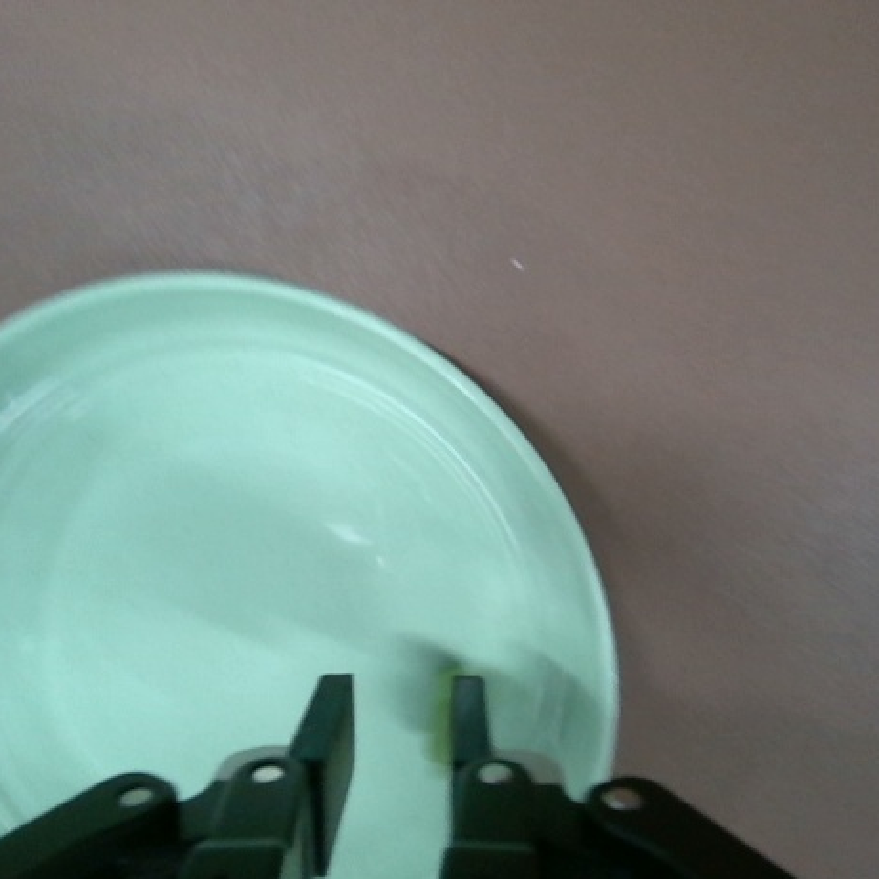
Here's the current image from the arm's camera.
Give me the fingertip distance to the plate at pixel (186, 495). Tell me briefly.
Answer: The plate at pixel (186, 495) lies roughly 0.087 m from the fingertips.
